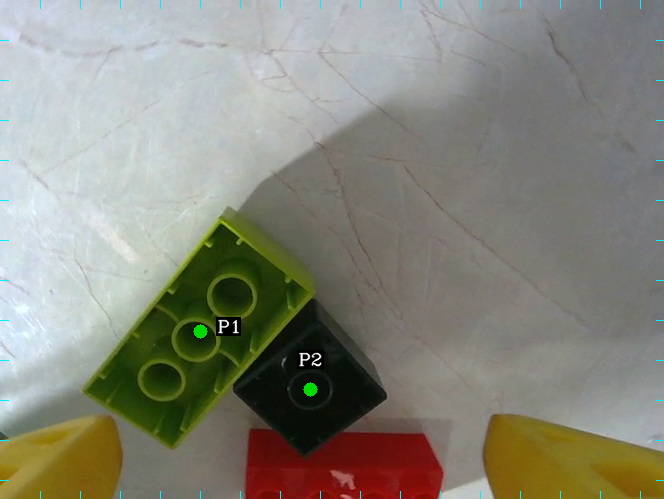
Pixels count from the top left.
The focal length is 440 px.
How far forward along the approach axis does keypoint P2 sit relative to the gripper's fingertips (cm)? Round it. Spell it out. Three centimetres.
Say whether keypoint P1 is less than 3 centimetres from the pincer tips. No.
